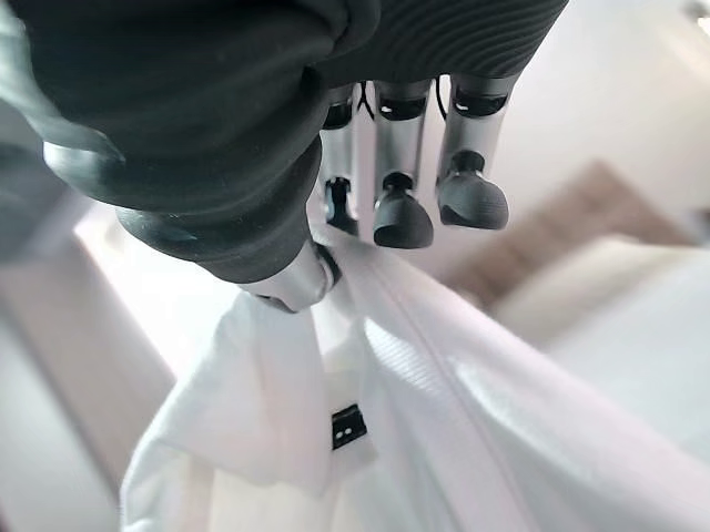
Prompt: How far back from the lens is the spot at pixel (x=261, y=282)?
[A] 0.092 meters
[B] 0.061 meters
[C] 0.208 meters
[D] 0.138 meters
Response: A

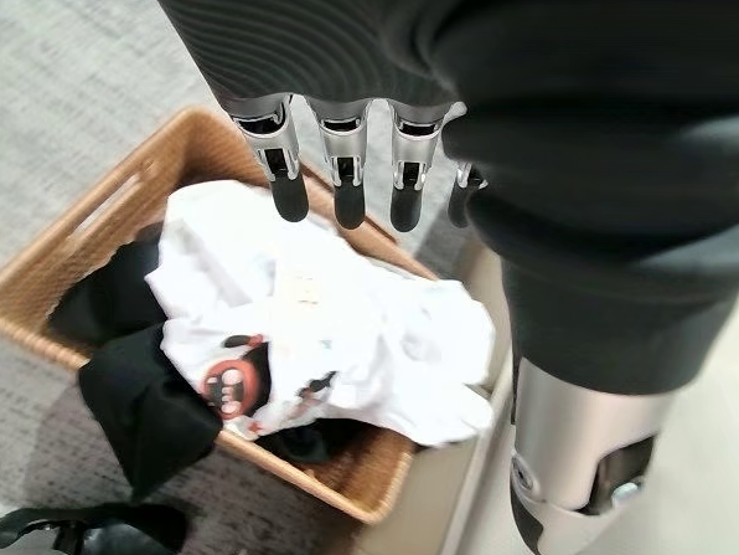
Prompt: How far back from the lens is the spot at pixel (x=128, y=80)?
[A] 0.658 meters
[B] 0.934 meters
Response: A

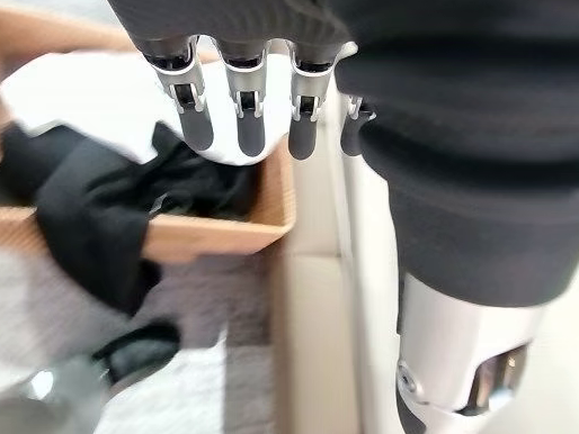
Prompt: How far back from the lens is the spot at pixel (x=216, y=323)?
[A] 0.932 meters
[B] 0.611 meters
Response: B

